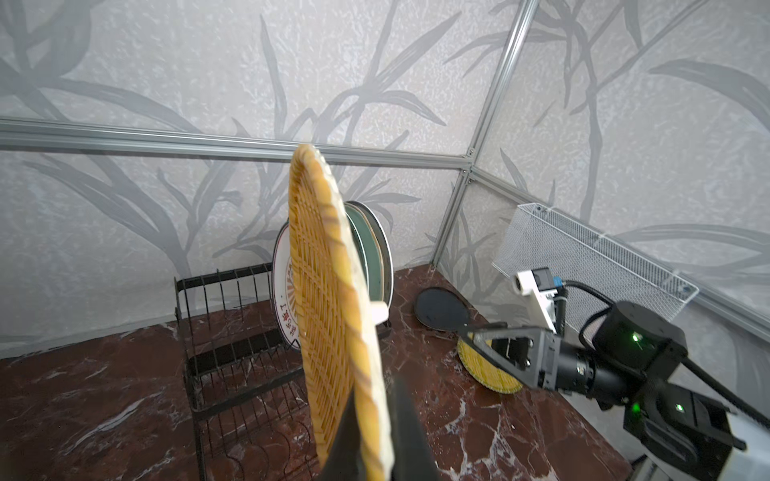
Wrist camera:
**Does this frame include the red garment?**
no

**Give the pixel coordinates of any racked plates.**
x=374, y=257

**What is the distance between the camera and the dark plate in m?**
0.839 m.

